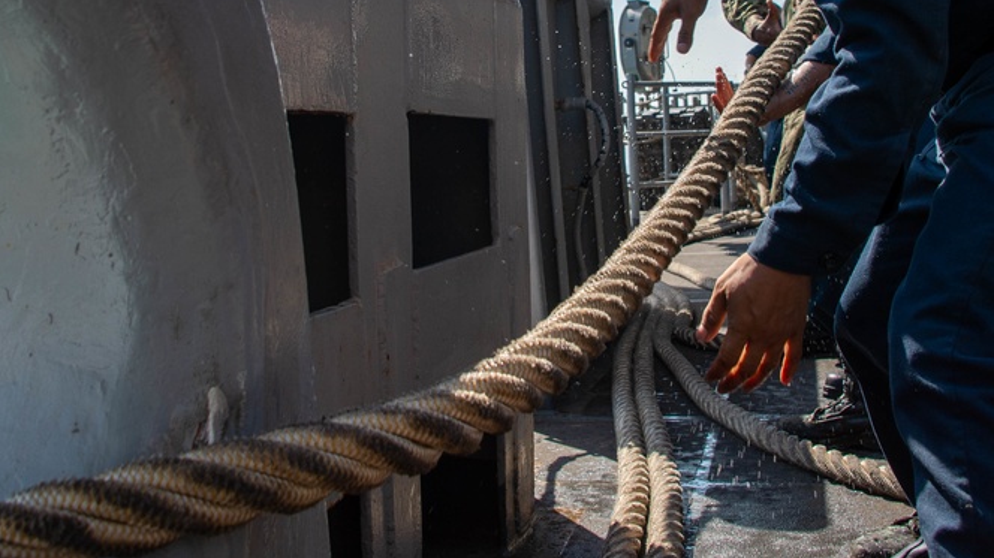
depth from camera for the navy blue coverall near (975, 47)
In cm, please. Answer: 173.5 centimeters.
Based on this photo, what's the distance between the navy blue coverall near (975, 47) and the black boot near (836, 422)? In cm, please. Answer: 150.4 centimeters.
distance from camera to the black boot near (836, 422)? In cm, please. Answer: 303.8 centimeters.
